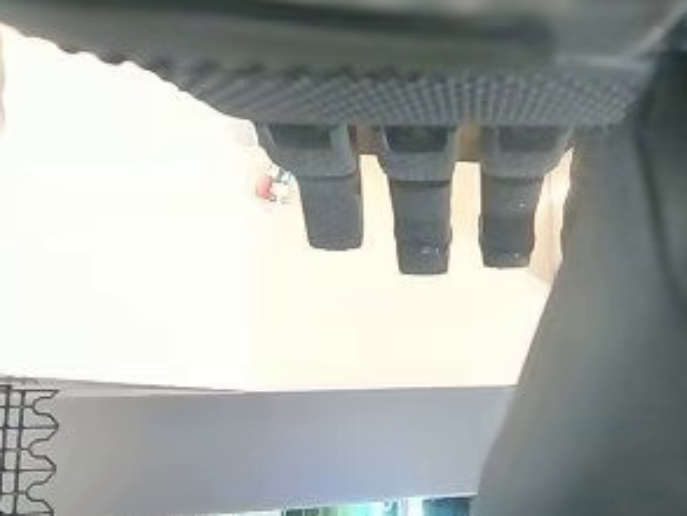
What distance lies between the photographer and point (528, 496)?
2.72 inches

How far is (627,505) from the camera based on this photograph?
2.42 inches

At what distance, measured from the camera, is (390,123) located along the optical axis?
0.084 meters

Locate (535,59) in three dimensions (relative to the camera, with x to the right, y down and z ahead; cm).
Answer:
(1.6, -1.6, 5.9)

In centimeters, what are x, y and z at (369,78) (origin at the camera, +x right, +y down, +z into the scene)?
(0.3, -1.7, 6.9)

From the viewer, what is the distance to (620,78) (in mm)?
59

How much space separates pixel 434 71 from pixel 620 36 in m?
0.017

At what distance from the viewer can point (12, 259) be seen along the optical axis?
23.0 cm

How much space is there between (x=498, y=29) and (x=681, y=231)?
0.85 inches

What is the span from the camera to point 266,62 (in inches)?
2.69

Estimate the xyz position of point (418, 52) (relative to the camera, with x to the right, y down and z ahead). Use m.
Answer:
(0.006, -0.017, 0.061)

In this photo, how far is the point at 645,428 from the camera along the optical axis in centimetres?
5.9

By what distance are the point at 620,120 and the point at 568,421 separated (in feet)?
0.093

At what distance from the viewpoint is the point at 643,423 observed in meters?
0.059

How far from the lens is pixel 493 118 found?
73 mm
